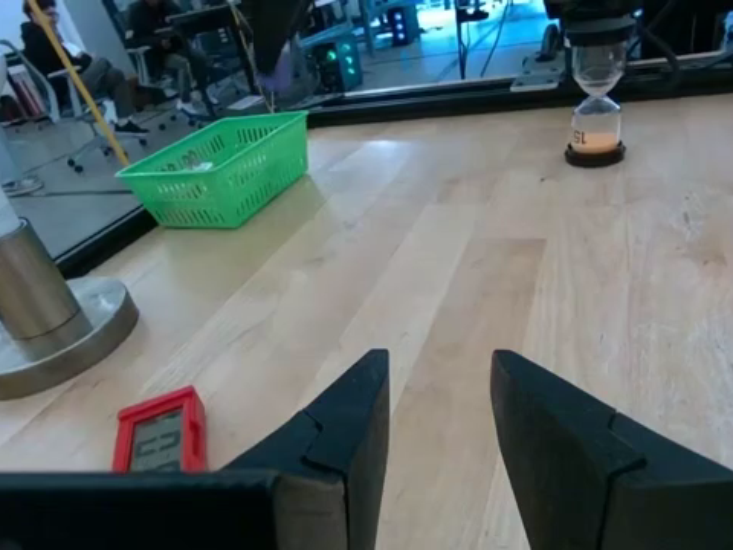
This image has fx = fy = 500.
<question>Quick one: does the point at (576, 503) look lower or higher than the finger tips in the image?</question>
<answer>lower</answer>
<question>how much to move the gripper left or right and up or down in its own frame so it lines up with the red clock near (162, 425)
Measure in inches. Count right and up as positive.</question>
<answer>[-4.3, -3.0]</answer>
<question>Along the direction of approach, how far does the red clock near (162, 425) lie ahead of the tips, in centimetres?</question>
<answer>8.3</answer>
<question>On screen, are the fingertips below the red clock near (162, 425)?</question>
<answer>no</answer>
